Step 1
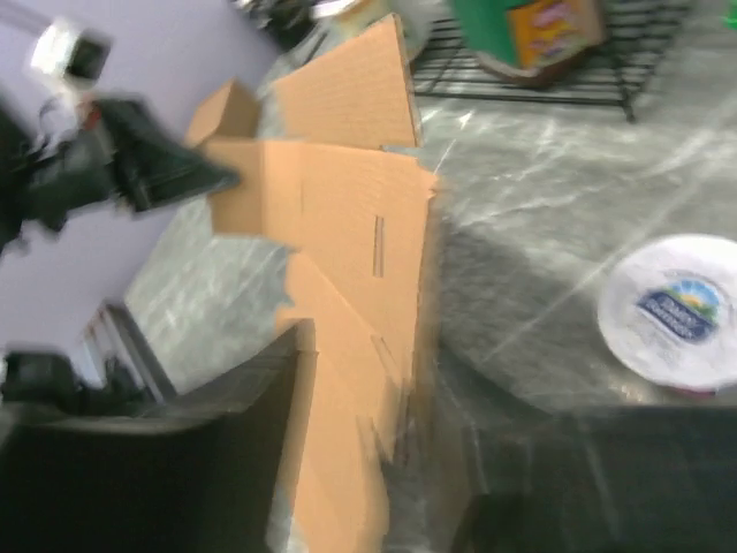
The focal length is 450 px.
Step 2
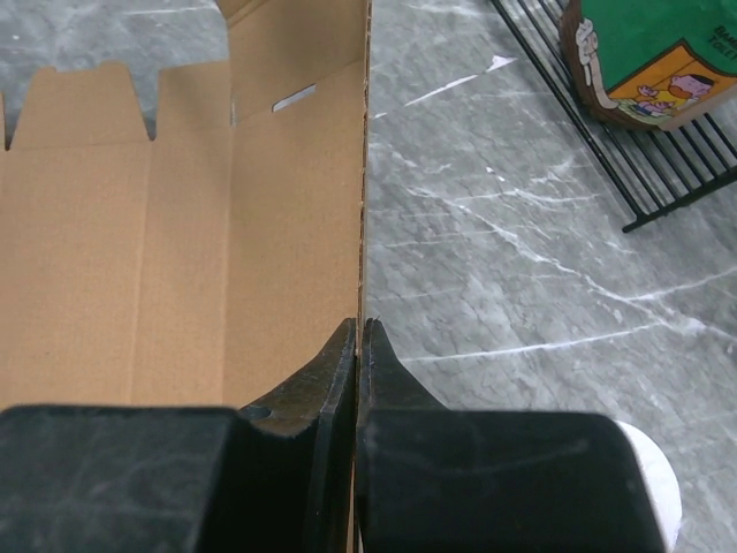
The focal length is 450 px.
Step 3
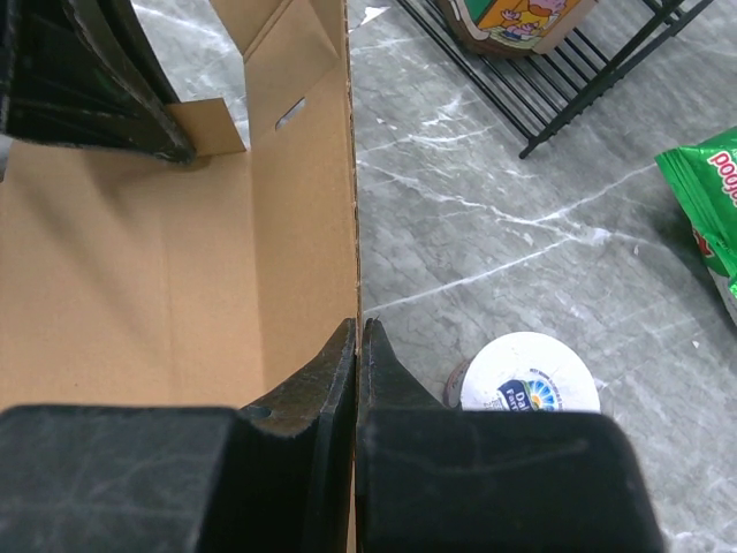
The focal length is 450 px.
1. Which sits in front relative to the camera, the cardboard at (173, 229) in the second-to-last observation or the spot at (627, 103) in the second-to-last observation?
the cardboard at (173, 229) in the second-to-last observation
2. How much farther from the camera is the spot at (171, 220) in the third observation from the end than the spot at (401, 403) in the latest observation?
72.9 cm
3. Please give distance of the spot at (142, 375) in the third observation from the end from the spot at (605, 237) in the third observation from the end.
about 58.3 cm
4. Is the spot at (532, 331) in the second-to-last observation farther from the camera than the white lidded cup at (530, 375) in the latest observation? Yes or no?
yes
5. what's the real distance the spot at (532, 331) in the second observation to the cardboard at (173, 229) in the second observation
about 22.3 cm
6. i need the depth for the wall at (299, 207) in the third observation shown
about 20.2 cm
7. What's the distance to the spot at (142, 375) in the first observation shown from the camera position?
about 60.8 cm
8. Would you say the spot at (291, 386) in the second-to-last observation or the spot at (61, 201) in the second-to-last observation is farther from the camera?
the spot at (61, 201) in the second-to-last observation
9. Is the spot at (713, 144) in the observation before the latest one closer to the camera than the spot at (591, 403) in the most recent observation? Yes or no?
no
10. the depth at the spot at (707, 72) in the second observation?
about 25.1 cm
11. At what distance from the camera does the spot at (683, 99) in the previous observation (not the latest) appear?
about 27.5 cm
